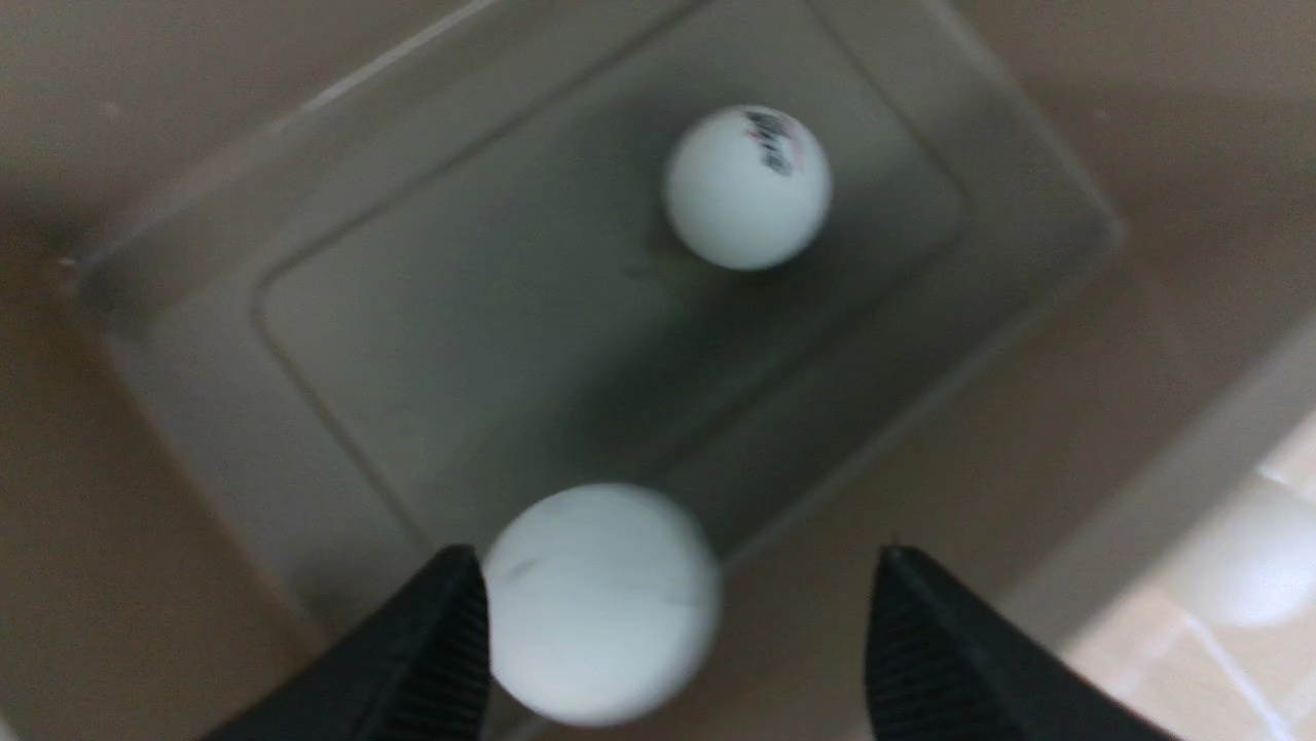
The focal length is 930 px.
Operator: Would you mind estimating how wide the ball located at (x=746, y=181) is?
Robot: 1.6 in, roughly.
